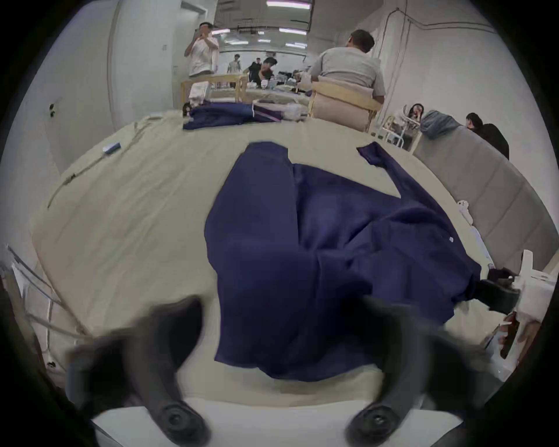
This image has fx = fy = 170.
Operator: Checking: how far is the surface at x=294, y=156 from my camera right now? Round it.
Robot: 40 centimetres from the camera.
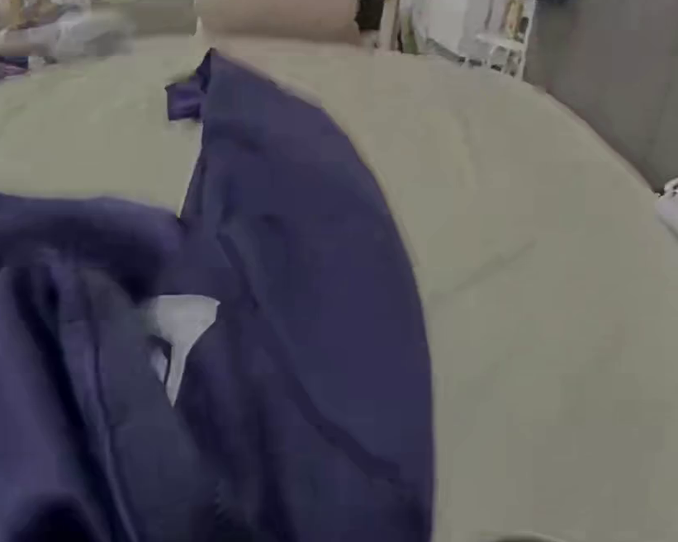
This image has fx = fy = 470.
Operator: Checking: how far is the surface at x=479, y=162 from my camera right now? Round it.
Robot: 51 centimetres from the camera.
